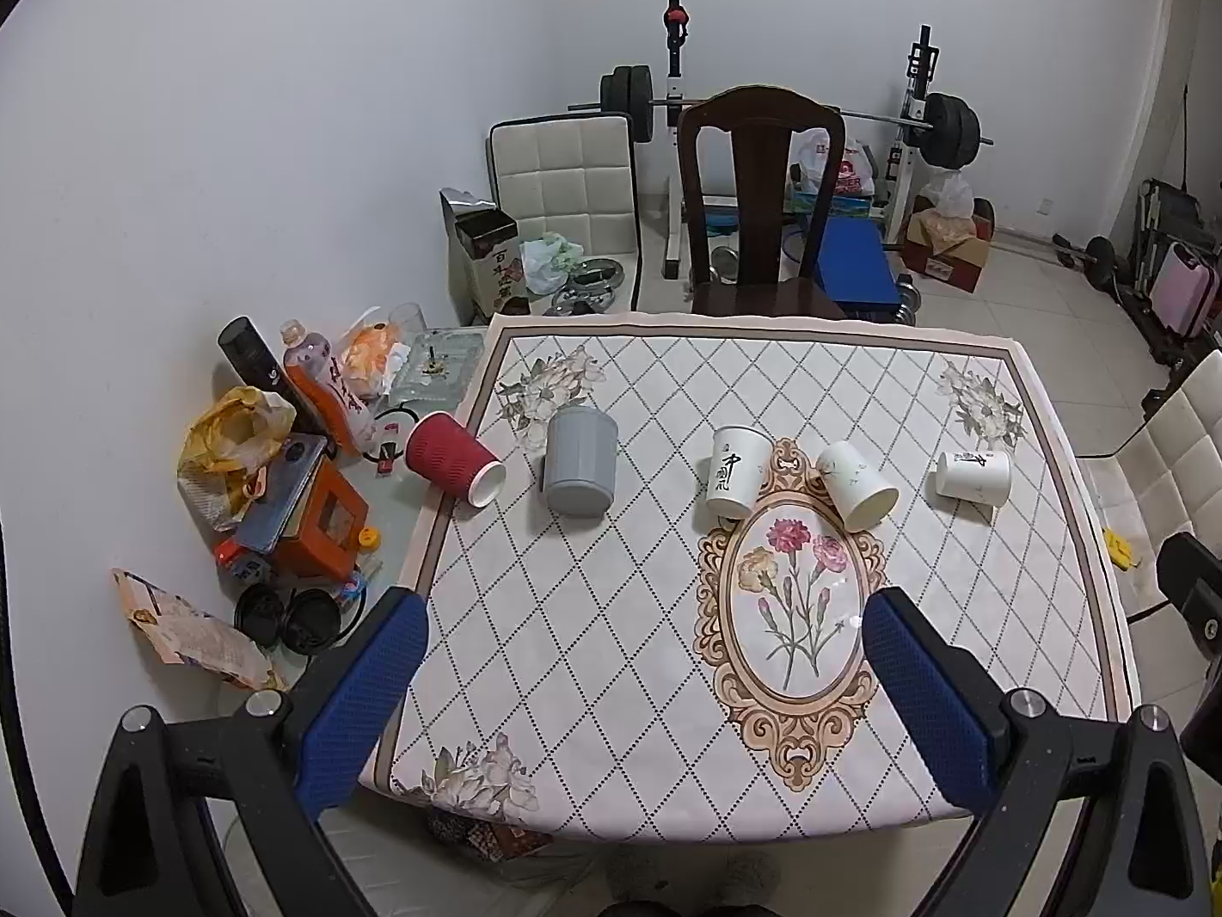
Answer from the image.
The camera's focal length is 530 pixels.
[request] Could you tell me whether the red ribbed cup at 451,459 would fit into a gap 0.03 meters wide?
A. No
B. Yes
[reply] A
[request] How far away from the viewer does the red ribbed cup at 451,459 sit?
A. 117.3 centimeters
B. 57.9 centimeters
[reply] B
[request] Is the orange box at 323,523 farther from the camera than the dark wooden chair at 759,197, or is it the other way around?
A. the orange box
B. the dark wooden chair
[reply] B
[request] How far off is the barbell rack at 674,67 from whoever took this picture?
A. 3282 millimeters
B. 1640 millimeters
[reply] B
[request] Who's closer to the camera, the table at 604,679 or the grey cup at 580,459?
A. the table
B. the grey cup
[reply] A
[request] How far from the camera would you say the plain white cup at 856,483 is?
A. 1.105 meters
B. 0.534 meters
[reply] B
